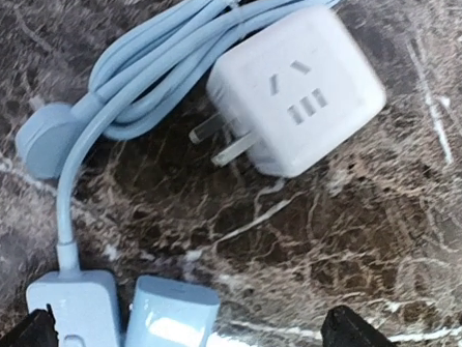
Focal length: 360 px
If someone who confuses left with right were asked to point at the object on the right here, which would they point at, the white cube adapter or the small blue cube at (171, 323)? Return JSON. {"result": "the small blue cube"}
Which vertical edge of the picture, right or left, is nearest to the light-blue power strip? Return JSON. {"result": "left"}
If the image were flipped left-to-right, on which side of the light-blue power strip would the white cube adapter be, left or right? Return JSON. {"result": "left"}
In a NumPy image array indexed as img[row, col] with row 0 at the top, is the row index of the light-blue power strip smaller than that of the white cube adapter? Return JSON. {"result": "no"}
